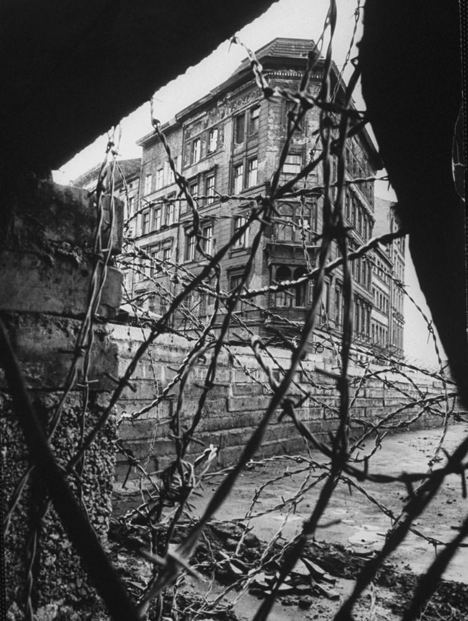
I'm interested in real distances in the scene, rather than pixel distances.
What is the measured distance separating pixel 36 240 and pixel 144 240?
29.1m

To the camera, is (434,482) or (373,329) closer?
(434,482)

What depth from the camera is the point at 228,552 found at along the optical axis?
6.66 ft

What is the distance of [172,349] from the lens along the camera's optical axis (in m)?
3.81

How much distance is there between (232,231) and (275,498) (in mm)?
18631

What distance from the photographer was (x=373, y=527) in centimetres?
262

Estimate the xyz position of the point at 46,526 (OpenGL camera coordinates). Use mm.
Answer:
(-438, -504, -966)

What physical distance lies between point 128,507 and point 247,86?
78.0 feet

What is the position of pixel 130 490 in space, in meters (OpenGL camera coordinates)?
(-0.77, -1.34, -3.09)

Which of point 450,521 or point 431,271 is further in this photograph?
point 450,521

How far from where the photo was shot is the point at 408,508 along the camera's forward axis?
50cm

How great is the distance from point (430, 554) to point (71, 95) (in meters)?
2.56

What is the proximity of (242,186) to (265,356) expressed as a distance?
19.7m

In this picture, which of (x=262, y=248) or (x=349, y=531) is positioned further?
(x=262, y=248)

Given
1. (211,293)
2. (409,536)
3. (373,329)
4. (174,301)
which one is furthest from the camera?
(373,329)

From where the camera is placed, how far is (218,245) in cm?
2239

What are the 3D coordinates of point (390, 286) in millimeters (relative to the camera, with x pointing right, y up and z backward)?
(13086, 1995, -34562)

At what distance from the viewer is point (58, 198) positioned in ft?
3.52

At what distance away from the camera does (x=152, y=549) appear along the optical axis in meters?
0.99

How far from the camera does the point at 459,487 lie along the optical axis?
13.2 ft

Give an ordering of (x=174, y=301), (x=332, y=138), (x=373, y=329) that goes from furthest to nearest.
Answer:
(x=373, y=329) → (x=174, y=301) → (x=332, y=138)

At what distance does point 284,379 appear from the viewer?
0.45m

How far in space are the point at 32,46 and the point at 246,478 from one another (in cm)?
376
